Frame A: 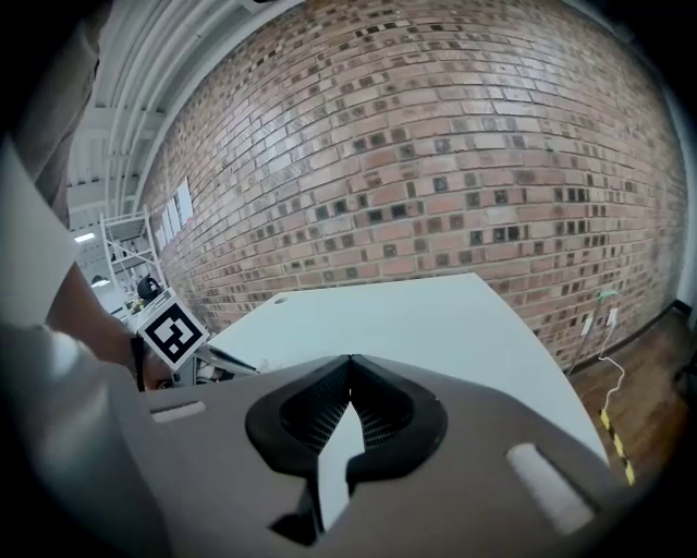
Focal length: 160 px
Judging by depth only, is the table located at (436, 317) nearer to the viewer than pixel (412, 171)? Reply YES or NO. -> YES
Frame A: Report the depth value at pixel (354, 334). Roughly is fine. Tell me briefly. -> Depth: 13 in.
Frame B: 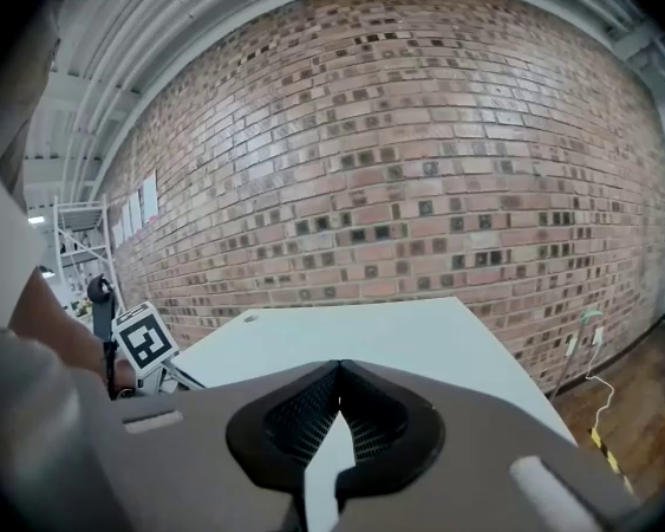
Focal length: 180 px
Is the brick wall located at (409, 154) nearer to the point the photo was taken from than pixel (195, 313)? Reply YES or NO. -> YES
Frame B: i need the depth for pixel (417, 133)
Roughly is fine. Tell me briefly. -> Depth: 18 in.
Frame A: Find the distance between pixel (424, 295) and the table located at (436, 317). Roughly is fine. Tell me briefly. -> ~5 in
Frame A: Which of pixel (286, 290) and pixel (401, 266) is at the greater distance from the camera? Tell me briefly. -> That would be pixel (286, 290).
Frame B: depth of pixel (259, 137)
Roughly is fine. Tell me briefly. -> 23 in or so.
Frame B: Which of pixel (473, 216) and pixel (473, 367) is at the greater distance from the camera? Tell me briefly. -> Pixel (473, 216) is more distant.
